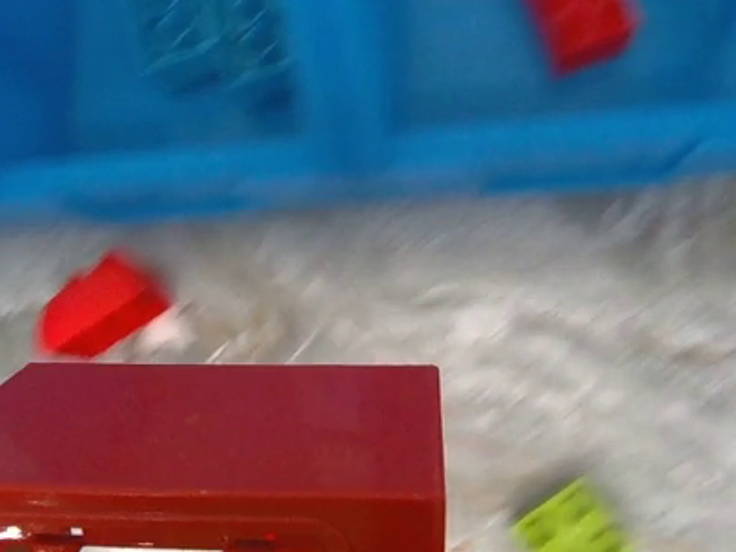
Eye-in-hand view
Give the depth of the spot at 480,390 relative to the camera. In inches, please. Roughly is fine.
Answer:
11 in
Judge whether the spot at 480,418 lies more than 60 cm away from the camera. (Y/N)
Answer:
N
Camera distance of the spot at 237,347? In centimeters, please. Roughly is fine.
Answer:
30 cm
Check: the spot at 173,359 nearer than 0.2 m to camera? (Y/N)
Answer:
N
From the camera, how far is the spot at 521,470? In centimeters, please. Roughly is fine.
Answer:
27 cm
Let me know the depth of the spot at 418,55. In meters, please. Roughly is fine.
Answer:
0.31 m
